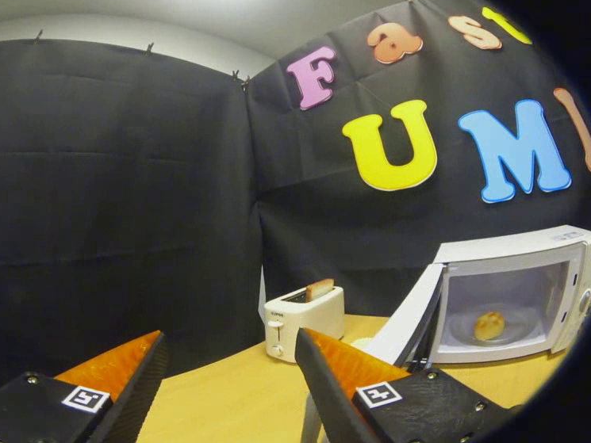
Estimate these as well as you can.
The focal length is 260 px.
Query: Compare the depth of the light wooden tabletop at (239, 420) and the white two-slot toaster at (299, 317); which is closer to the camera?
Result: the light wooden tabletop
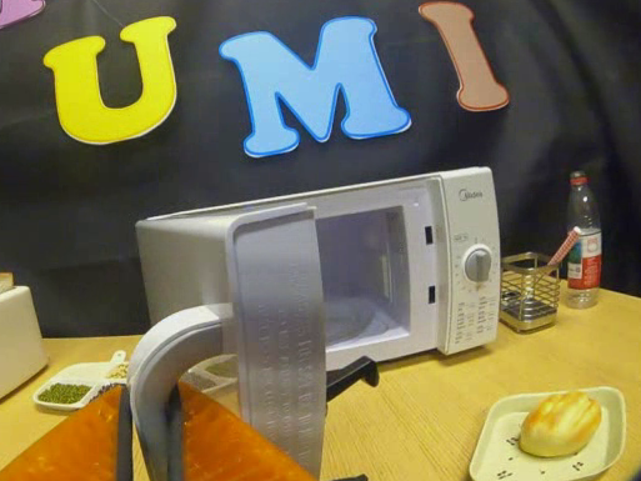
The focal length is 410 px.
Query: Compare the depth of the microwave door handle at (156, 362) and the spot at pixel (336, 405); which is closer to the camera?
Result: the microwave door handle at (156, 362)
